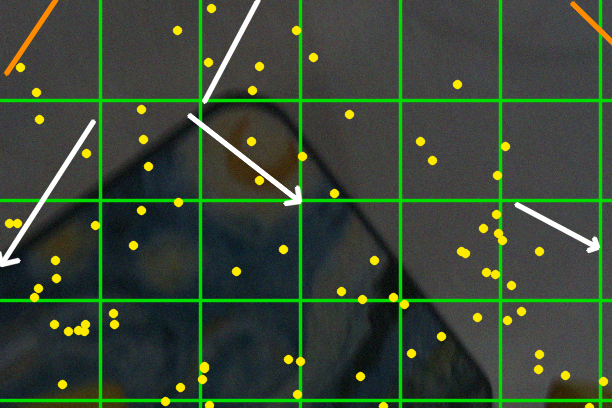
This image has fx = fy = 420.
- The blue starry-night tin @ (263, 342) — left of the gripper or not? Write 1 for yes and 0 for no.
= 1
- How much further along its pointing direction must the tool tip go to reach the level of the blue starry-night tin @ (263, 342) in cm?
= 3.0
